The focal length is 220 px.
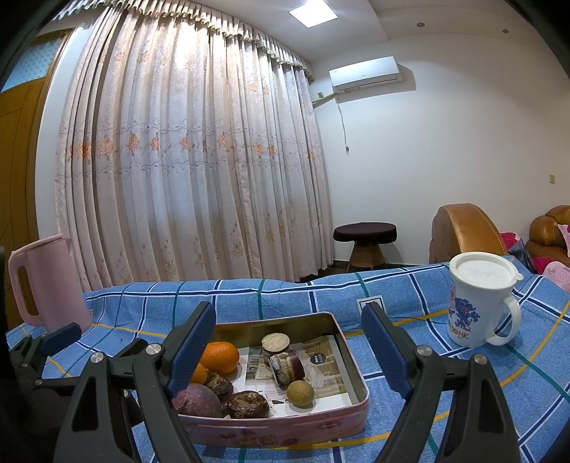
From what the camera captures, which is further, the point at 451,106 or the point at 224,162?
the point at 451,106

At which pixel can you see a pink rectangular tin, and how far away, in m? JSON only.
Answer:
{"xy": [351, 356], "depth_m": 0.176}

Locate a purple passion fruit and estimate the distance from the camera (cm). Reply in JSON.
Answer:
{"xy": [196, 402], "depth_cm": 13.4}

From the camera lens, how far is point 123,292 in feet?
1.184

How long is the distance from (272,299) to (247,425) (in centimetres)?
19.9

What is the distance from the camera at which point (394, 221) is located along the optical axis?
2203 millimetres

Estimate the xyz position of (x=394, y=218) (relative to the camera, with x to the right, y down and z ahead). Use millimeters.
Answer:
(1182, -292, 2186)

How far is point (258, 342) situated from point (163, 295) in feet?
0.674

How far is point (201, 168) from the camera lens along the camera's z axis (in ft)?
3.995

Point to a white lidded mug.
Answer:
(479, 303)

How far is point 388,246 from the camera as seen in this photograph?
2.293 meters

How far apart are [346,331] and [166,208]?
3.846 ft

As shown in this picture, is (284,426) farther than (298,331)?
No

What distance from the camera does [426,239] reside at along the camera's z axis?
2.037 meters

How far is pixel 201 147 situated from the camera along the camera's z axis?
3.916 ft

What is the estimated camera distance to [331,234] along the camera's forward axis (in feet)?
8.258

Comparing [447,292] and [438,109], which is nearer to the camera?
[447,292]

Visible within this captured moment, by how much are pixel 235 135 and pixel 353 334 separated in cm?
149.7

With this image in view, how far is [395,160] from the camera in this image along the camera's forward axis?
6.601 feet

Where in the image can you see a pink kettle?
(50,281)

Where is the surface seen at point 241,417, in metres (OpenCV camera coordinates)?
(-0.040, 0.149, 0.144)
